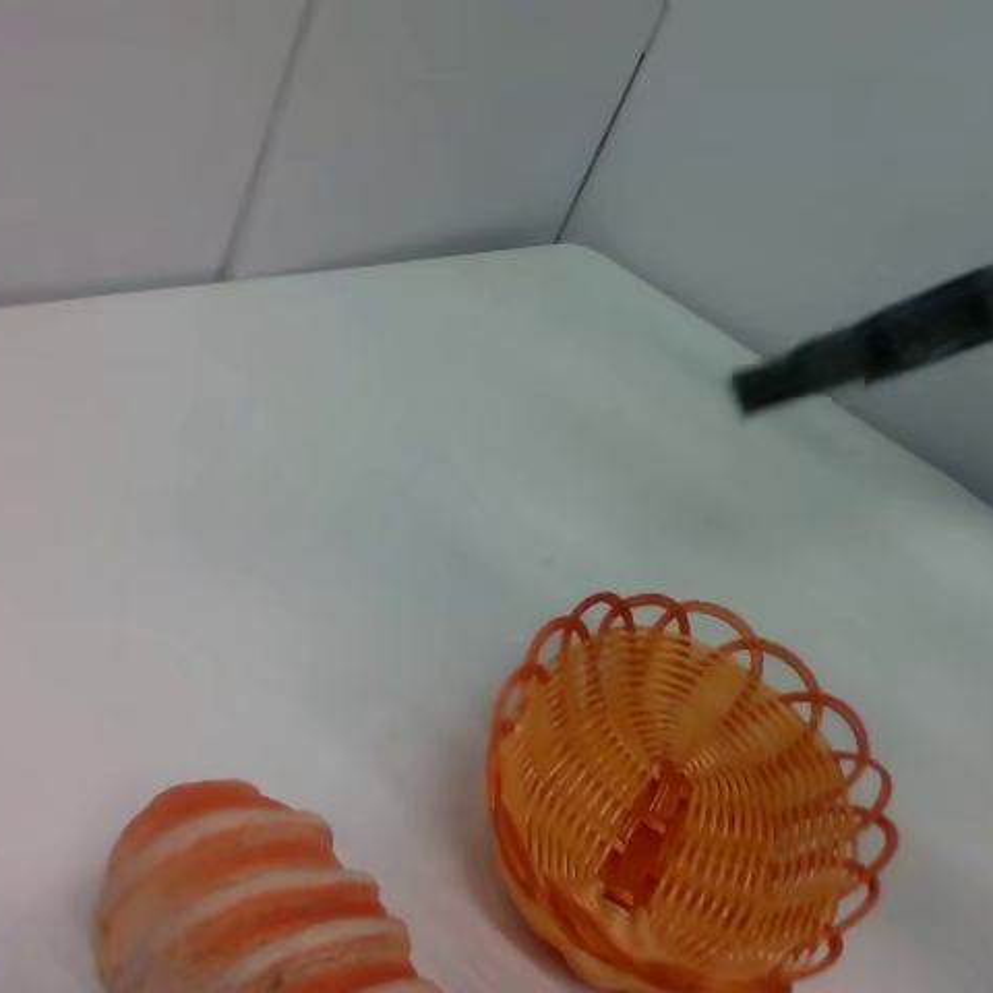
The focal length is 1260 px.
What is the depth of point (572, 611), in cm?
50.9
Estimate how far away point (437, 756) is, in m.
0.403
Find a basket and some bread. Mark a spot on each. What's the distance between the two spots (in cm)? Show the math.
Basket: at (758, 762), depth: about 42.8 cm
Bread: at (249, 903), depth: about 27.0 cm
Gap across the image: about 13.4 cm
Depth gap = 42.8 - 27.0 = 15.8 cm
Distance = sqrt(gap across the image^2 + depth gap^2) = sqrt(13.4^2 + 15.8^2) = 20.7 cm
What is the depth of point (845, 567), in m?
0.662
